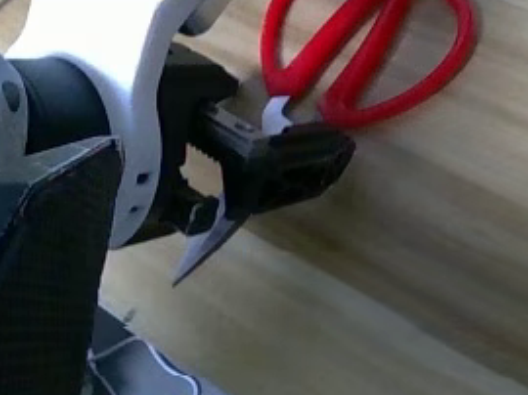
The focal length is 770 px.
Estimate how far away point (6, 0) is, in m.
0.396
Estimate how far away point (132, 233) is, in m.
0.231
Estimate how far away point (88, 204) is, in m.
0.091
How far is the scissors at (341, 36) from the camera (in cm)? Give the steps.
Real size ≈ 9.2 cm
Edges: (260, 39), (475, 32)
Size in pixels = sqrt((475 - 260)^2 + (39 - 32)^2) = 215 px
Distance from the camera = focal length * real size / size in pixels = 770 * 9.2 / 215 = 32.9 cm
